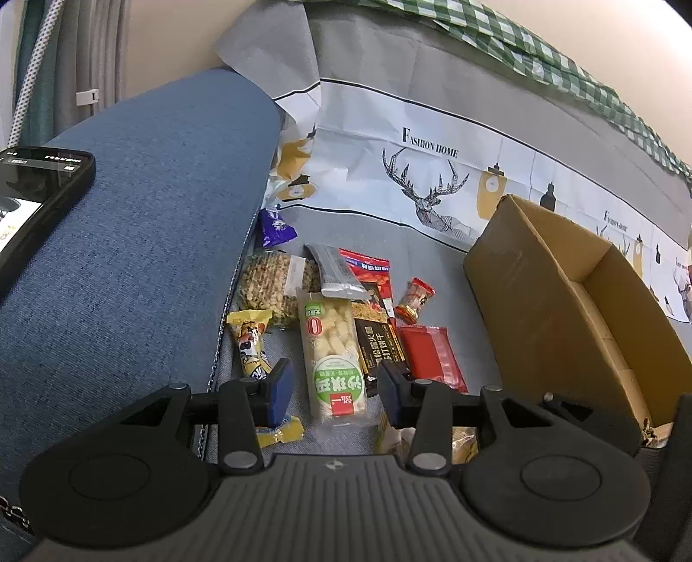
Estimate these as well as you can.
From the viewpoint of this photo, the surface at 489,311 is 0.368 meters away.
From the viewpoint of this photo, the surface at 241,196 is 0.242 meters away.
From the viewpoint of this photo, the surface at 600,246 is 0.411 meters away.
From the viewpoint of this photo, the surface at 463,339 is 0.344 meters away.
